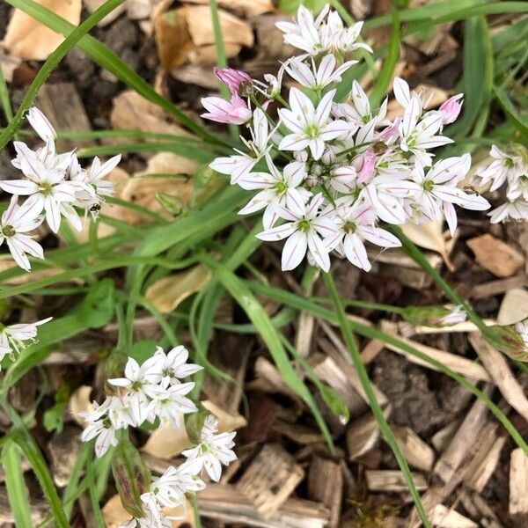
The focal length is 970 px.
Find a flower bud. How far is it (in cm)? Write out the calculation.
Pixel: (130, 477)
Edges: (124, 438), (138, 517)
Size in pixels = sqrt((138 - 124)^2 + (517 - 438)^2) = 80 px
Physical size: about 1.9 cm
Depth = focal length * physical size / size in pixels = 970 * 1.9 / 80 = 23.0 cm
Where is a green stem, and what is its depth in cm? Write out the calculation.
Pixel: (372, 396)
Edges: (323, 275), (427, 526)
Size in pixels = sqrt((427 - 323)^2 + (526 - 275)^2) = 272 px
Physical size: about 6.7 cm
Depth = focal length * physical size / size in pixels = 970 * 6.7 / 272 = 23.9 cm
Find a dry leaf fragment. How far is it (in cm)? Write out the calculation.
Pixel: (142, 115)
Edges: (113, 105), (191, 135)
Size in pixels = sqrt((191 - 113)^2 + (135 - 105)^2) = 84 px
Physical size: about 2.5 cm
Depth = focal length * physical size / size in pixels = 970 * 2.5 / 84 = 28.9 cm
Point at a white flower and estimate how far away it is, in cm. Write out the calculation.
Pixel: (302, 235)
Edges: (285, 270), (321, 194)
Size in pixels = sqrt((321 - 285)^2 + (270 - 194)^2) = 84 px
Physical size: about 1.8 cm
Depth = focal length * physical size / size in pixels = 970 * 1.8 / 84 = 20.8 cm
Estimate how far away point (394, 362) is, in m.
0.292
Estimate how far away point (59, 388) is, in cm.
28.4
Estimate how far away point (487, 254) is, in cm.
29.5
